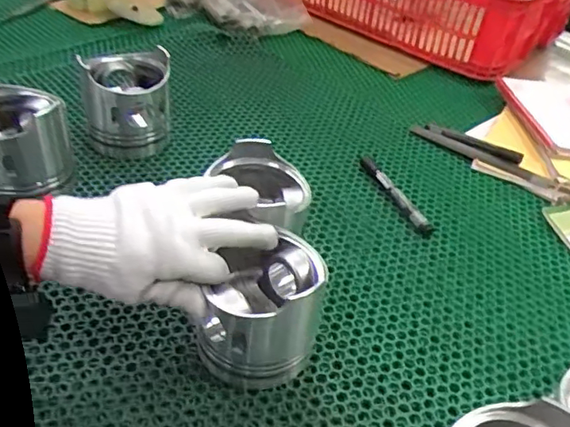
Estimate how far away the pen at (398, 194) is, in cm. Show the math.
Opposite edges: (360, 157), (431, 233)
Real span across the line of sight ≈ 12.6 cm
Apparent span = √((431 - 360)² + (233 - 157)²) = 104 px
Focal length ≈ 560 px
Distance from the camera = focal length · real span / apparent span = 560 · 12.6 / 104 = 67.8 cm
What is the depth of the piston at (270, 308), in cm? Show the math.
Opposite edges: (278, 228), (277, 386)
Real span across the line of sight ≈ 13.0 cm
Apparent span = √((278 - 277)² + (386 - 228)²) = 158 px
Distance from the camera = focal length · real span / apparent span = 560 · 13.0 / 158 = 46.1 cm
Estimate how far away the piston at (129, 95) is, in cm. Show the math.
Opposite edges: (122, 53), (122, 158)
Real span across the line of sight ≈ 12.8 cm
Apparent span = 158 - 53 = 105 px
Distance from the camera = focal length · real span / apparent span = 560 · 12.8 / 105 = 68.3 cm
